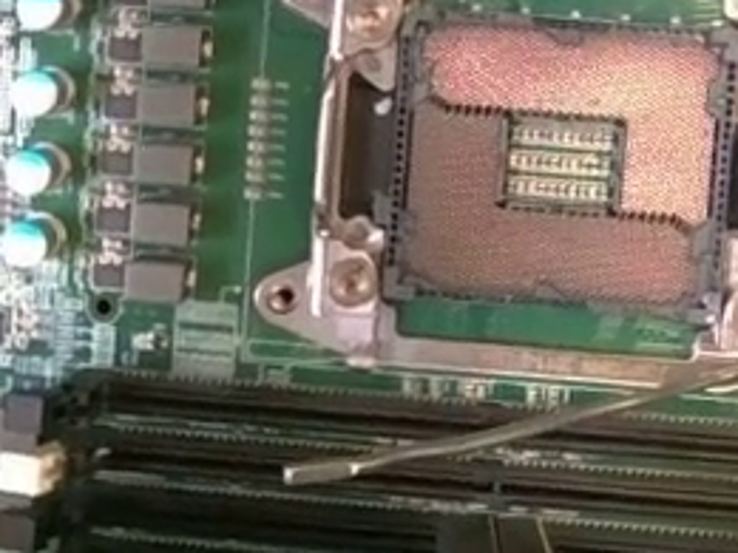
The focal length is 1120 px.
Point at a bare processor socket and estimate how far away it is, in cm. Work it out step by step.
Pixel: (546, 148)
Edges: (399, 155), (725, 175)
Size in the image = √((725 − 399)² + (175 − 155)²) = 327 px
Physical size ≈ 5.7 cm
Distance = focal length × physical size ÷ size in the image = 1120 × 5.7 ÷ 327 = 19.5 cm
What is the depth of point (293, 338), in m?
0.202
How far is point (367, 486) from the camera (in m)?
0.199
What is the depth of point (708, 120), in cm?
19.7
